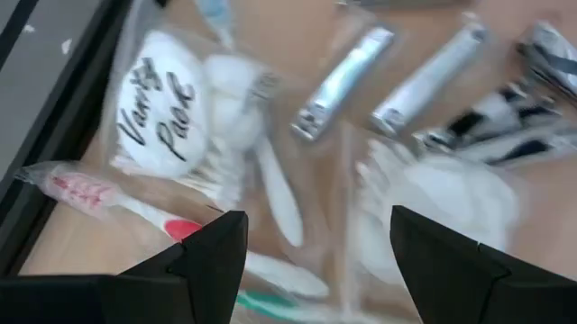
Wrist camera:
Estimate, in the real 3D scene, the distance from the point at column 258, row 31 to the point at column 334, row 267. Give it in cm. 13.5
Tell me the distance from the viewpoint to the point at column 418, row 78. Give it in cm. 14.6
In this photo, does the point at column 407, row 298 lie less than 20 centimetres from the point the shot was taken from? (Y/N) Y
